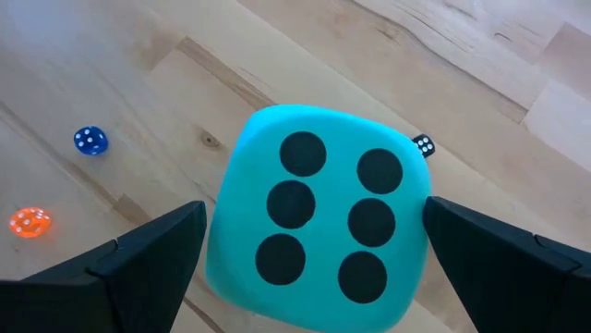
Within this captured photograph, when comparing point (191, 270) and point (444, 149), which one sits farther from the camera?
point (444, 149)

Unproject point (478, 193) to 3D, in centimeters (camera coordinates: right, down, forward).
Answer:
(11.6, 1.8, 18.8)

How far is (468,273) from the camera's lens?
8.5cm

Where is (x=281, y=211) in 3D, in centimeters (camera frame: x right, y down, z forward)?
(-0.5, 1.6, 10.6)

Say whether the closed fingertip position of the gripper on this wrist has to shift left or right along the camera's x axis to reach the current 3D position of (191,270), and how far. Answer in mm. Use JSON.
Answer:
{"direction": "left", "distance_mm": 43}

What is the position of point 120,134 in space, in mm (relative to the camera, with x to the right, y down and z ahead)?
(-118, -21, 202)

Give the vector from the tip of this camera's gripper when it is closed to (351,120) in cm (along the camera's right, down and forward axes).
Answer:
(1.1, -3.5, 0.2)

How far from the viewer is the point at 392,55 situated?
208 mm

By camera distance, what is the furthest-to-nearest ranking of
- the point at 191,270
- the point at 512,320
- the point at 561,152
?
the point at 561,152
the point at 191,270
the point at 512,320

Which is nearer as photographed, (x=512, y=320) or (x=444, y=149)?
(x=512, y=320)

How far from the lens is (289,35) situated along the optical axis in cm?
21.4

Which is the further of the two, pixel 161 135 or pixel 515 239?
pixel 161 135

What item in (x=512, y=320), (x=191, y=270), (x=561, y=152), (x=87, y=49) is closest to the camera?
(x=512, y=320)

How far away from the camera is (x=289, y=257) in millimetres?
103

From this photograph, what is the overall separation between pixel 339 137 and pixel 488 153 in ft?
0.45

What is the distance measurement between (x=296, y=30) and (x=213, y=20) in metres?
0.06

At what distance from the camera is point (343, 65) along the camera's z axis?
20.8 cm

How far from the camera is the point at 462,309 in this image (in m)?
0.17

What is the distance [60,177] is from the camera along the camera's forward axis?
197 mm

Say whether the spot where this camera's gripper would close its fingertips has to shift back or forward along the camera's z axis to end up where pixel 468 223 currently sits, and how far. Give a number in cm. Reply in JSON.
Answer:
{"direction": "back", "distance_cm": 2.4}

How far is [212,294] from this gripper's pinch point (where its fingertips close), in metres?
0.11

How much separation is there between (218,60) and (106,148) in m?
0.10

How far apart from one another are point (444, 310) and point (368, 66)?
0.16 metres

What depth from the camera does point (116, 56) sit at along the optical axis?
215mm

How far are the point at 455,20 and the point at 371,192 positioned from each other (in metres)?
0.18

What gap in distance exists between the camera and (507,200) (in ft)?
0.61

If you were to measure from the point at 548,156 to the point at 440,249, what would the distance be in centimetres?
15.2
